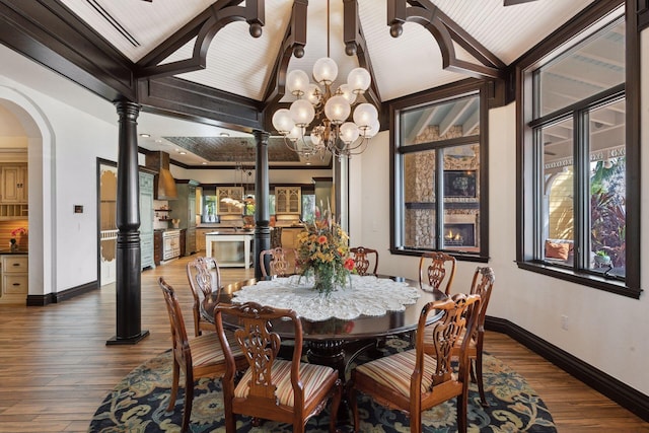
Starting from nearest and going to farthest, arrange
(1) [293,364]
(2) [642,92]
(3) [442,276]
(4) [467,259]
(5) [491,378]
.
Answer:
(1) [293,364] < (2) [642,92] < (5) [491,378] < (3) [442,276] < (4) [467,259]

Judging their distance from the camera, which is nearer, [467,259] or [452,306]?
[452,306]

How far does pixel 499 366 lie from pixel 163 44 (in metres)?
4.39

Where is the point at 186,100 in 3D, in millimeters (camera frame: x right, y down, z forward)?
(-1661, -1387, 3840)

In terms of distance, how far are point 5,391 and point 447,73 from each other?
5.27m

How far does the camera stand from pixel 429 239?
4.55m

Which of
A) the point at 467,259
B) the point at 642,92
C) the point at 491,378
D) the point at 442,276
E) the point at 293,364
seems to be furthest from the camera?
the point at 467,259

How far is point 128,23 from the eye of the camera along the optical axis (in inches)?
112

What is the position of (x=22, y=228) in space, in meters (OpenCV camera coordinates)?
(-5.09, 0.21, 5.40)

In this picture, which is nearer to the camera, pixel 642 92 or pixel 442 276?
pixel 642 92

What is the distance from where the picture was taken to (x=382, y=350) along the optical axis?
10.2ft

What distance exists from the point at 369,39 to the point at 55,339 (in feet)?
16.0

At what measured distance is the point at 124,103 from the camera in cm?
331

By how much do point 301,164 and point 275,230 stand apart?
2.56 metres

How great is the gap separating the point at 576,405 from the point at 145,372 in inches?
132

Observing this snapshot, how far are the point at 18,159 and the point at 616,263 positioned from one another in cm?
800

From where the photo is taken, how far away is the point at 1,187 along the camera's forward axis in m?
5.34

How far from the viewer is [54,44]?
2400mm

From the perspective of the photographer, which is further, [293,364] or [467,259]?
[467,259]

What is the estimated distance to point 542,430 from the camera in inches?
78.1

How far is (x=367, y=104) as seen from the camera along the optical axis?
2805 millimetres

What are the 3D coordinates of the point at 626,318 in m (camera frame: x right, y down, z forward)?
(2.15, 0.73, 2.28)

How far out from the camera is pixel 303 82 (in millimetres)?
2855
